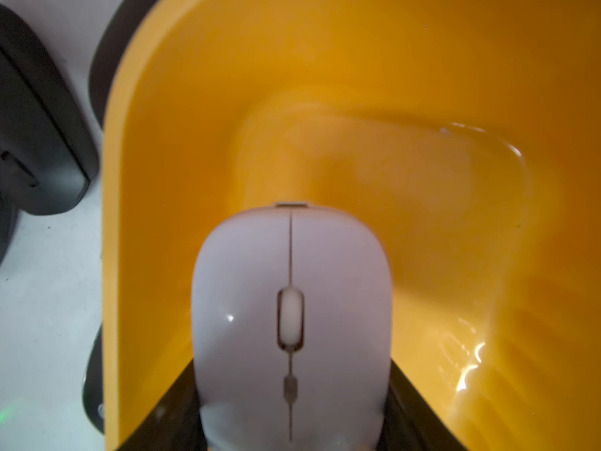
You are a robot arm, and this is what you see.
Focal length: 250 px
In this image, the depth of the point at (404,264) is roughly 0.12 m.
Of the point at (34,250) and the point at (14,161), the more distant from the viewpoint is the point at (34,250).
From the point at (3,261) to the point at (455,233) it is 0.28 m.
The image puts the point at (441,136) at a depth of 0.11 m.
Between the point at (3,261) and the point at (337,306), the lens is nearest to the point at (337,306).
